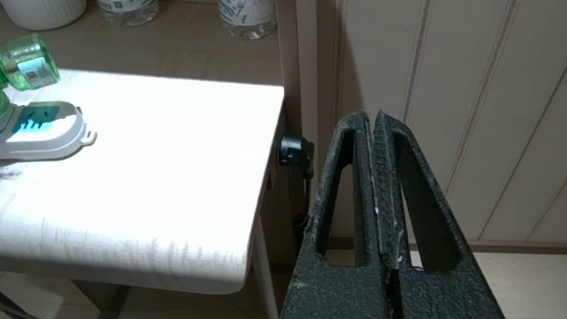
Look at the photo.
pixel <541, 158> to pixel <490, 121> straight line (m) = 0.128
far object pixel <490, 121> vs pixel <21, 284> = pixel <21, 284>
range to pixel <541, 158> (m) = 0.735
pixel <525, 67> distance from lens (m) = 0.610
